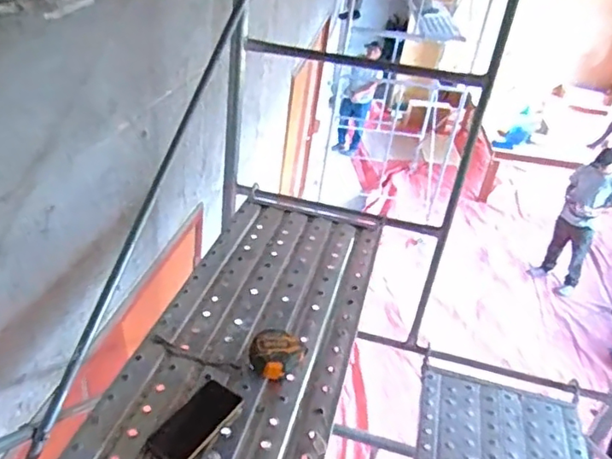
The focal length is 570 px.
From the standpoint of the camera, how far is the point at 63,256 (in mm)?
1242

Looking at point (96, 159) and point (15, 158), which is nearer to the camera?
point (15, 158)

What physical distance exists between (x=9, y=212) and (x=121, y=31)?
1.602 feet

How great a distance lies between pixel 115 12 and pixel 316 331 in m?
0.793

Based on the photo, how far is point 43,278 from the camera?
117.8cm

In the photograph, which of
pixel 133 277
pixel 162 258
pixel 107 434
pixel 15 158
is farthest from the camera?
pixel 162 258

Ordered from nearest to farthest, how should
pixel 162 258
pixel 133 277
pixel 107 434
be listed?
pixel 107 434 < pixel 133 277 < pixel 162 258

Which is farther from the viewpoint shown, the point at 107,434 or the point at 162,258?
the point at 162,258

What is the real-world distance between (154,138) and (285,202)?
41.3cm

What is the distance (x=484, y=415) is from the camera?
60.86 inches

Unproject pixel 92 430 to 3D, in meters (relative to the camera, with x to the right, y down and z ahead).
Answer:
(-0.336, 0.316, 0.883)

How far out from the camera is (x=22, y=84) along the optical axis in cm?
95.0

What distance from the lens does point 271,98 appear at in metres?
2.738

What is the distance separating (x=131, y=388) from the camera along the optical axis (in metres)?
0.957

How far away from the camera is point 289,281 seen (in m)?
1.240

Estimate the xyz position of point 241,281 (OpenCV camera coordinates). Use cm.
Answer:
(-14.0, 11.4, 123.8)

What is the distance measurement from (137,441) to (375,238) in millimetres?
763

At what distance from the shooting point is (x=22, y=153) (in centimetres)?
100.9

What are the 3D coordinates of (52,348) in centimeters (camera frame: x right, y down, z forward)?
(-58.5, 27.5, 128.4)

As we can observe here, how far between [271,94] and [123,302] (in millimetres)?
1460

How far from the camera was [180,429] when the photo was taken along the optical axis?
900mm

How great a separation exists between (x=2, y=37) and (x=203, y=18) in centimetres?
83.0

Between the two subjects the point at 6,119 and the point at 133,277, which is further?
the point at 133,277
